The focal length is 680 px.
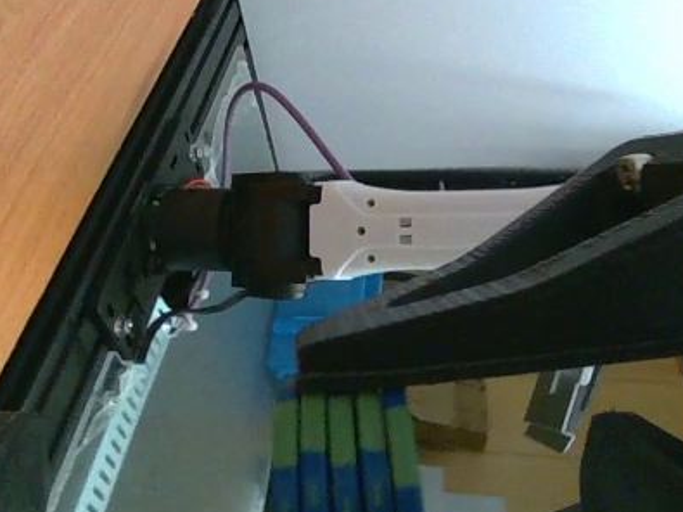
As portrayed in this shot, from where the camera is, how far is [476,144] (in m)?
0.821

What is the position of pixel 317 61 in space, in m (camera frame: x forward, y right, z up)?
(0.755, -0.028, 0.221)

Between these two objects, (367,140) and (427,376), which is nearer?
(427,376)

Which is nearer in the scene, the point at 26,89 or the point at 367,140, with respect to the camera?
the point at 26,89

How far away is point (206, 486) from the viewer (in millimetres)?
652

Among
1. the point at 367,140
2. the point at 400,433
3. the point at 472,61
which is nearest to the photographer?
the point at 400,433

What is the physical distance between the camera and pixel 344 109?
0.806 metres

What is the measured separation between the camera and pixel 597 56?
703mm

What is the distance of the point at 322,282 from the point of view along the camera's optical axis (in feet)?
2.776

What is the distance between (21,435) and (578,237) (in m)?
0.091

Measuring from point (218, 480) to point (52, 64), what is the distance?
1.477 feet

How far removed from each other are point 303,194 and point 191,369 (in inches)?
9.42

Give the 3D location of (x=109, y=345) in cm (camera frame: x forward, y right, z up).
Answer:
(45.8, -15.8, -6.0)

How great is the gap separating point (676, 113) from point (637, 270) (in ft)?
2.502

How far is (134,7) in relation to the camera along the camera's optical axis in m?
0.485

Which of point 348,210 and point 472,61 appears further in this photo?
point 472,61

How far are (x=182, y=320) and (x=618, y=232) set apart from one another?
0.512 metres

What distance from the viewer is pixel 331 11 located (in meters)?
0.702

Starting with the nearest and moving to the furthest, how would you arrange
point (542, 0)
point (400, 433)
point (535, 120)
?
1. point (400, 433)
2. point (542, 0)
3. point (535, 120)

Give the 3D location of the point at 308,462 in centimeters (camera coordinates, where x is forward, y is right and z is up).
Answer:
(8.5, -0.4, -2.5)

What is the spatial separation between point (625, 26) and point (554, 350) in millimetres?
687

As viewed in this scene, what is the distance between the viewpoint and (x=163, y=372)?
1.810 feet

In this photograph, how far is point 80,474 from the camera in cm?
43.1
